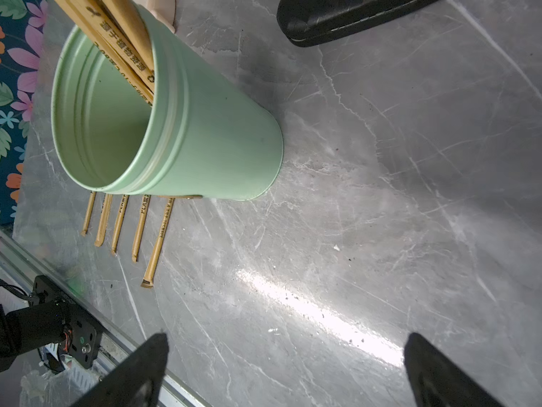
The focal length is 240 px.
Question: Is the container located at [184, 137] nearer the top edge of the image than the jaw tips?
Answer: yes

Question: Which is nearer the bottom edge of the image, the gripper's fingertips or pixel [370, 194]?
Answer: the gripper's fingertips

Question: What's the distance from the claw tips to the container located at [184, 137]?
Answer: 11.5 centimeters

